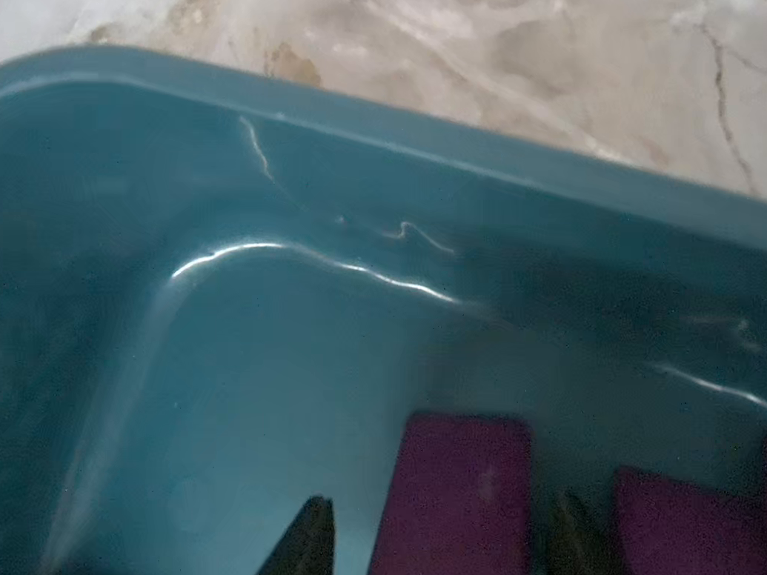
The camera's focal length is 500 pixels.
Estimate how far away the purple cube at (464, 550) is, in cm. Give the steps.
Physical span ≈ 2.8 cm
Opposite edges: (374, 547), (529, 553)
Span in pixels = √((529 - 374)² + (553 - 547)²) = 155 px
Depth = focal length × physical span / span in pixels = 500 × 2.8 / 155 = 9.0 cm
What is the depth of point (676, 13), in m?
0.132
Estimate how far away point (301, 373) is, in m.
0.124
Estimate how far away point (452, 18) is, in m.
0.142
